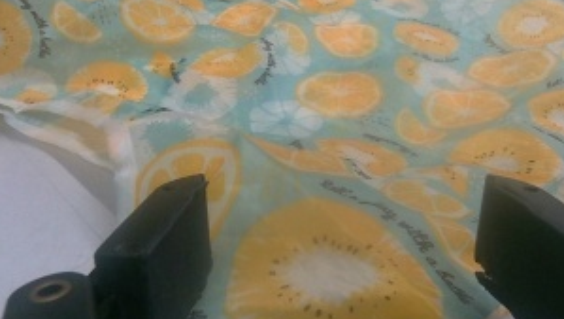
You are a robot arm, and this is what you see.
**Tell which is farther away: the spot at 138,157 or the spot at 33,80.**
The spot at 33,80

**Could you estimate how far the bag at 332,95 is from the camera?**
About 25.2 cm

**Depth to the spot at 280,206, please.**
About 11.2 cm

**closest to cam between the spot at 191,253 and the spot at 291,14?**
The spot at 191,253

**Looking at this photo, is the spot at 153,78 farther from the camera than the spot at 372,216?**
Yep

